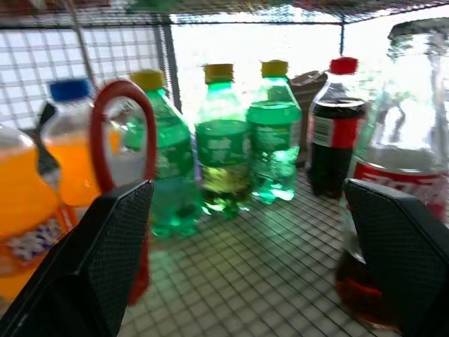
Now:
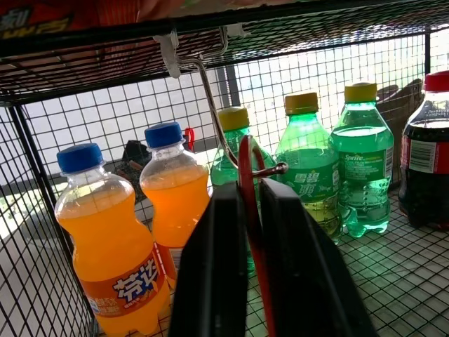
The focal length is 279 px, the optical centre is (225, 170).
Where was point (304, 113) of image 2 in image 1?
[220, 82]
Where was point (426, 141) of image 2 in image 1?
[325, 117]
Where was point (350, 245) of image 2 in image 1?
[259, 210]
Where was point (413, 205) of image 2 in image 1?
[315, 175]
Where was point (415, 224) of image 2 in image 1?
[316, 192]
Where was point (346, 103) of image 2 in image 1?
[262, 78]
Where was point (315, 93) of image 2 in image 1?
[231, 64]
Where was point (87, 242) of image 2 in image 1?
out of view
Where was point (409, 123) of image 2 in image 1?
[314, 101]
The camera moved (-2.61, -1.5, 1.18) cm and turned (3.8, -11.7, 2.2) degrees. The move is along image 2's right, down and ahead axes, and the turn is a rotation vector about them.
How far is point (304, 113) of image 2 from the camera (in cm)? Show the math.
In image 1: (220, 82)
Lens distortion: small
Corrected for the turn = (220, 82) rotated by (-3.8, 11.7, -2.2) degrees = (274, 100)
Parallax in x = 274 − 304 = -30 px
Pixels from centre = 274 − 225 = 49 px
Depth = (focal length × move right − pixels from centre × move ahead) ÷ parallax = (279 × (-2.61) − 49 × 1.18) ÷ (-30) = (-728.19 − 57.82) ÷ (-30) = -786.01 ÷ (-30) = 26.2 cm
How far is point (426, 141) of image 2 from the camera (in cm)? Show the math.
In image 1: (325, 117)
Lens distortion: small
Corrected for the turn = (325, 117) rotated by (-3.8, 11.7, -2.2) degrees = (392, 126)
Parallax in x = 392 − 426 = -34 px
Pixels from centre = 392 − 225 = 167 px
Depth = (focal length × move right − pixels from centre × move ahead) ÷ parallax = (279 × (-2.61) − 167 × 1.18) ÷ (-34) = (-728.19 − 197.06) ÷ (-34) = -925.25 ÷ (-34) = 27.2 cm
